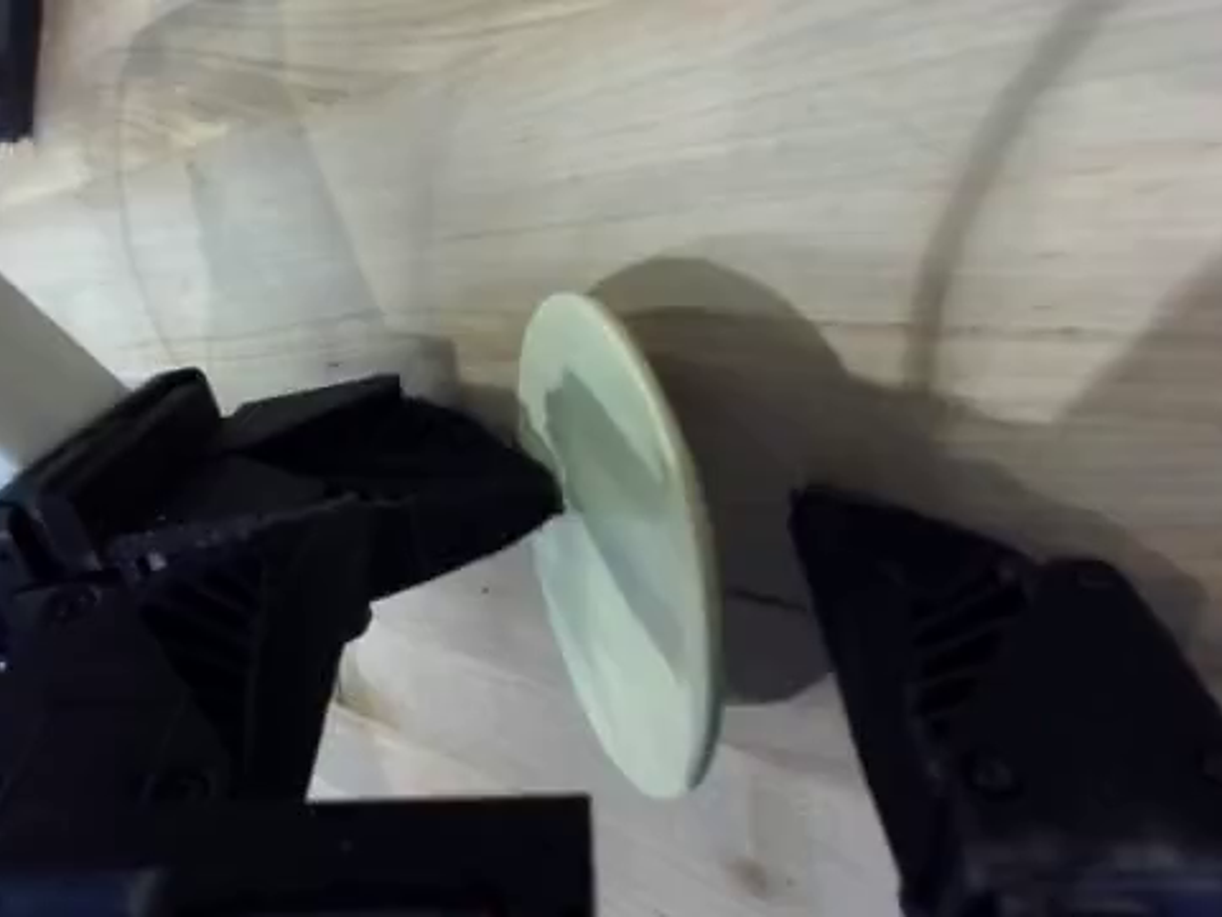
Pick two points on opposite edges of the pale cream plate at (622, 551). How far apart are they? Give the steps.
True span ≈ 10.7 cm
Opposite edges: (581, 296), (664, 796)
Span in pixels = √((664 − 581)² + (796 − 296)²) = 507 px
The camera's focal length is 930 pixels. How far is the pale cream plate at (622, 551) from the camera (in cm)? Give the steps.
Distance from the camera = focal length × true span ÷ span in pixels = 930 × 10.7 ÷ 507 = 19.6 cm
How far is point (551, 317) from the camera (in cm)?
21.4
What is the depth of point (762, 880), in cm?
24.9
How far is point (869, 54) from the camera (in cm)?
17.0
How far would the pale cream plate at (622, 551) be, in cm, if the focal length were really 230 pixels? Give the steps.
Distance from the camera = focal length × true span ÷ span in pixels = 230 × 10.7 ÷ 507 = 4.9 cm
